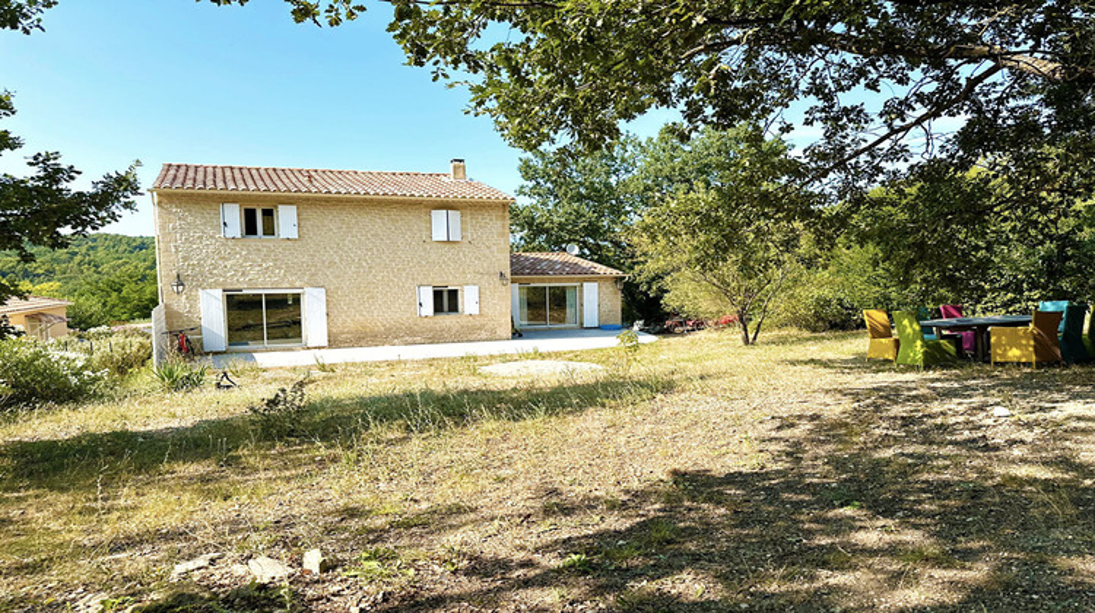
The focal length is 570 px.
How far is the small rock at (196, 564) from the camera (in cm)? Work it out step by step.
Edges: (171, 571), (222, 555)
Actual span ≈ 27.0 cm
Span in pixels = sqrt((222 - 171)^2 + (571 - 555)^2) = 53 px
Distance from the camera = focal length * actual span / span in pixels = 570 * 27.0 / 53 = 290.4 cm
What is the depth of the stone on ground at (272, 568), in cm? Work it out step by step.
Edges: (249, 574), (289, 567)
Actual span ≈ 19.6 cm
Span in pixels = sqrt((289 - 249)^2 + (574 - 567)^2) = 41 px
Distance from the camera = focal length * actual span / span in pixels = 570 * 19.6 / 41 = 272.5 cm
